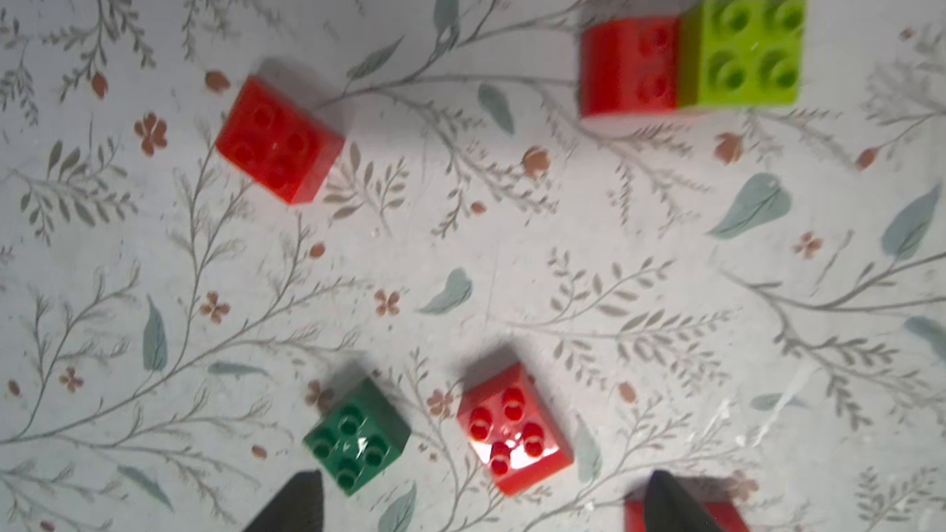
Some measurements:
Suppose the picture is drawn on a screen starting at its bottom row. Which shows up first, the lime green square plastic brick seen at (745, 51) or the lone red square brick seen at (280, 140)?

The lone red square brick.

If the lime green square plastic brick seen at (745, 51) were pushed farther away from the gripper in the camera view, which side of the gripper would it end up on, right or left?

Right.

If someone said the camera shows the lone red square brick seen at (280, 140) on the gripper's left, would you agree or disagree?

Agree.

A curtain drawn across the picture starting from the left side would cover which first, the lone red square brick seen at (280, 140) or the red plastic bottom brick seen at (628, 67)?

The lone red square brick.

